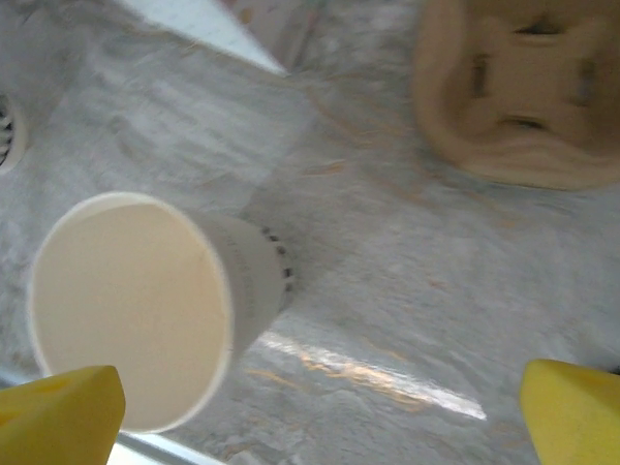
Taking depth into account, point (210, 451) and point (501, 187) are twenty-four centimetres apart.
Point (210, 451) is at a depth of twenty-six centimetres.
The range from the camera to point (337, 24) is twenty-three centimetres.
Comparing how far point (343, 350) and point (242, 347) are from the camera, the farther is point (343, 350).
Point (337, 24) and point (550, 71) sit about twelve centimetres from each other.
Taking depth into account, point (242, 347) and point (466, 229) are thirteen centimetres apart.
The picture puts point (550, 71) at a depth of nineteen centimetres.
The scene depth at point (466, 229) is twenty-two centimetres.
